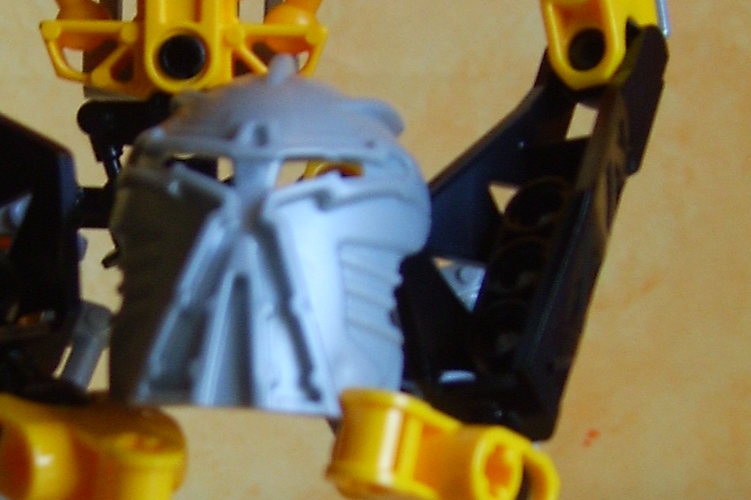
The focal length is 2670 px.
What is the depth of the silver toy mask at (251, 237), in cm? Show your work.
Edges: (280, 56), (278, 412)
Real size ≈ 3.5 cm
Apparent size = √((280 − 278)² + (412 − 56)²) = 356 px
Distance = focal length × real size / apparent size = 2670 × 3.5 / 356 = 26.2 cm
